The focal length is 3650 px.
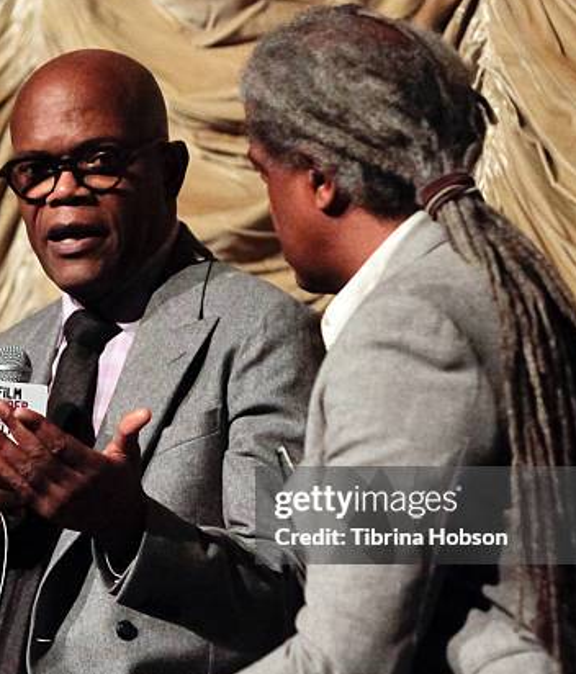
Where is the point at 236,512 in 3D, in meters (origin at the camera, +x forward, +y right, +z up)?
(5.25, -0.07, -0.25)

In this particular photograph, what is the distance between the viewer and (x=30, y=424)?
4367mm

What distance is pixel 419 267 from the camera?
413 centimetres

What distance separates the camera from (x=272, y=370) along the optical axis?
5484 mm

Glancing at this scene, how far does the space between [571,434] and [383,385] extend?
232mm

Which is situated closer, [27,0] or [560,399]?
[560,399]

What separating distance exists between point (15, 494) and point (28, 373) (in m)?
0.32

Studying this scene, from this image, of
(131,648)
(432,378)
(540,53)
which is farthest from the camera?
(540,53)

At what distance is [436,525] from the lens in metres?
3.84

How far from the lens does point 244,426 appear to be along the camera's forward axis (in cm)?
539

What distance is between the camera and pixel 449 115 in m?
4.39

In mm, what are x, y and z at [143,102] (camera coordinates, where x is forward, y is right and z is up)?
(5874, -233, 378)

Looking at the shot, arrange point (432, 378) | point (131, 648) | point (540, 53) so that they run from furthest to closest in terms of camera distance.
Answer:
1. point (540, 53)
2. point (131, 648)
3. point (432, 378)

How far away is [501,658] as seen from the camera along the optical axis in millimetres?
3782

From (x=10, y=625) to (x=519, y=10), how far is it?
284cm

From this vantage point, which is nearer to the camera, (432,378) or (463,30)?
(432,378)

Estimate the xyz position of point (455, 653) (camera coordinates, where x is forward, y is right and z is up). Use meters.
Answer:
(3.87, 0.18, -0.34)

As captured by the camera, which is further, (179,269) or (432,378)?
(179,269)

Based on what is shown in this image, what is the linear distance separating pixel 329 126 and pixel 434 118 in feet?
0.42

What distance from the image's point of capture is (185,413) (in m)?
5.46

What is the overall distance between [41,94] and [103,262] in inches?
11.9

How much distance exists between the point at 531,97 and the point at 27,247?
1423 mm

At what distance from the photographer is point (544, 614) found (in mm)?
3825
